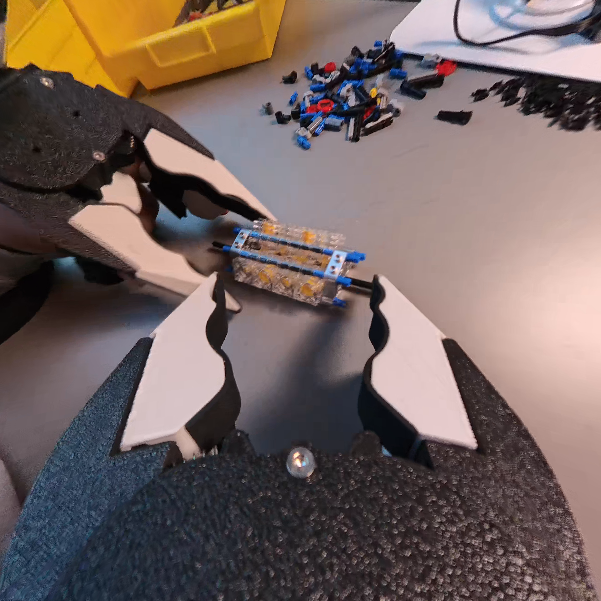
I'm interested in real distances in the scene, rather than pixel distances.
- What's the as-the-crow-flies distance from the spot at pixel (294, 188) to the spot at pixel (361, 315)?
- 0.128 meters.
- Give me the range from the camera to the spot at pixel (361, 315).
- 0.164 meters.
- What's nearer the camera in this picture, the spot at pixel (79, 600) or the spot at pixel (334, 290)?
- The spot at pixel (79, 600).
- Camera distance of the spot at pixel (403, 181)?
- 0.192 meters.
